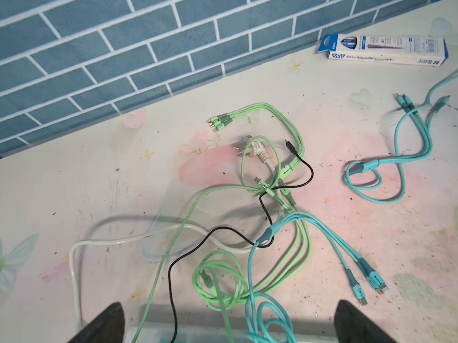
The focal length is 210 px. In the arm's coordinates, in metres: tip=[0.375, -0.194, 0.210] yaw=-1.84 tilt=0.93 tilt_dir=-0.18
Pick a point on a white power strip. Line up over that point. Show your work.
White power strip: at (200, 341)
Where the gripper would land: (243, 304)
Gap right in the picture ≈ -0.047 m
Gap up in the picture ≈ -0.035 m
Picture right, in the arm's axes = (cos(yaw), sin(yaw)) = (cos(-1.84), sin(-1.84)) = (-0.266, -0.964)
Picture up, in the arm's axes = (-sin(yaw), cos(yaw)) = (0.964, -0.266)
Move = gap right × picture right + gap up × picture up = -0.047 × (-0.266, -0.964) + (-0.035) × (0.964, -0.266) = (-0.021, 0.055) m
Goal = tip + move = (0.375, -0.194) + (-0.021, 0.055) = (0.354, -0.139) m
Length of the move = √((-0.021)² + 0.055²) = 0.059 m
Lined up already (within 0.02 m)? 0.059 ≥ 0.02, so no
